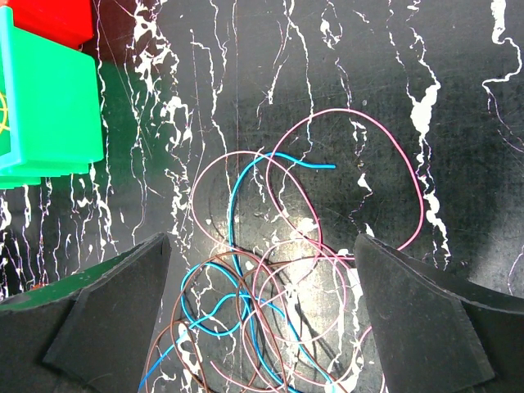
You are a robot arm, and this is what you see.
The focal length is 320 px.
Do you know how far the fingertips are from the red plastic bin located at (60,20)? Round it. about 29 centimetres
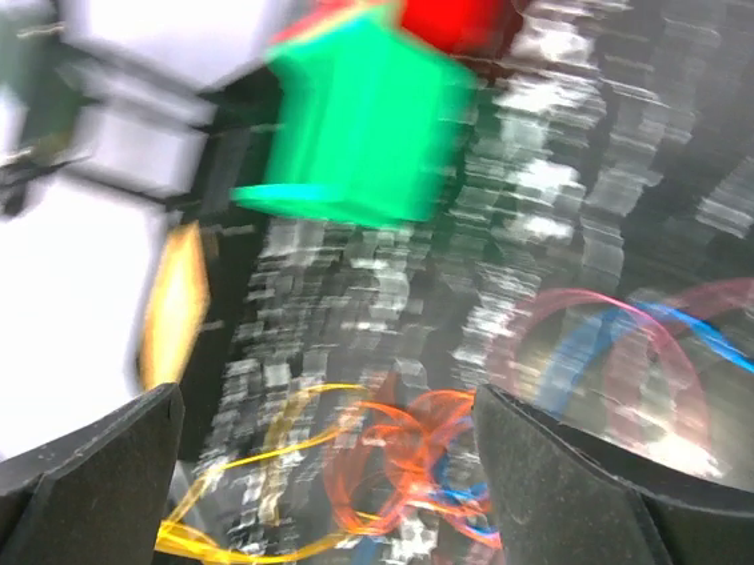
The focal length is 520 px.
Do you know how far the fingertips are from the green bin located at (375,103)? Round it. about 22 centimetres
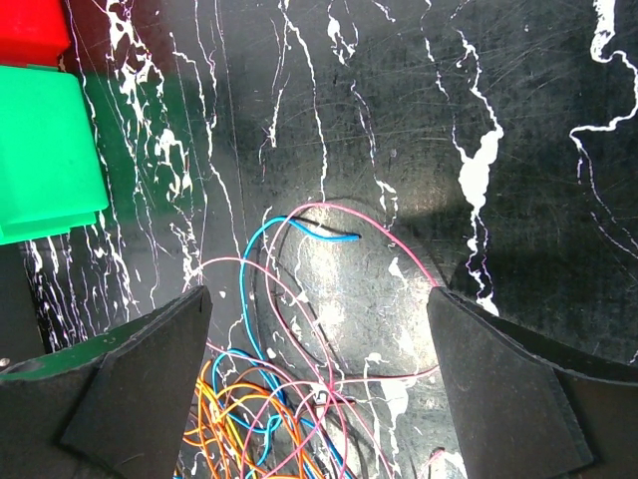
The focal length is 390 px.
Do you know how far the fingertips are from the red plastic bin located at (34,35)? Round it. about 28 centimetres
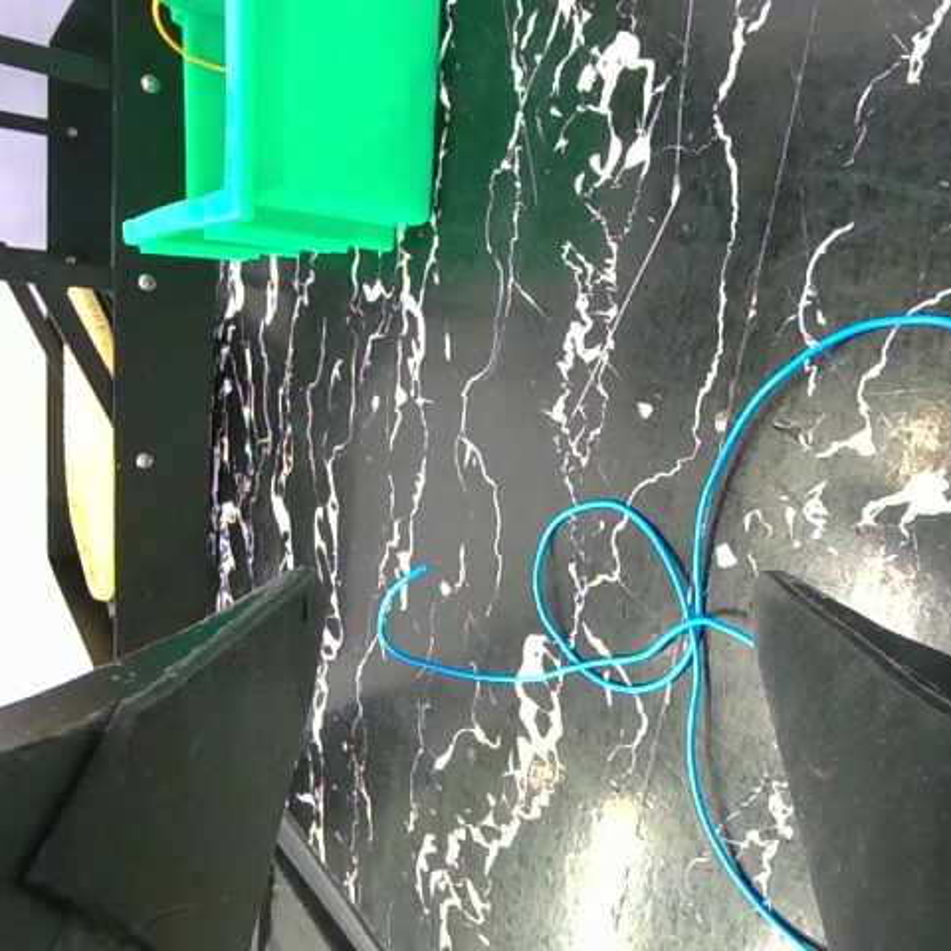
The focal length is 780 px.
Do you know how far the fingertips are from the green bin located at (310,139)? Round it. about 19 centimetres
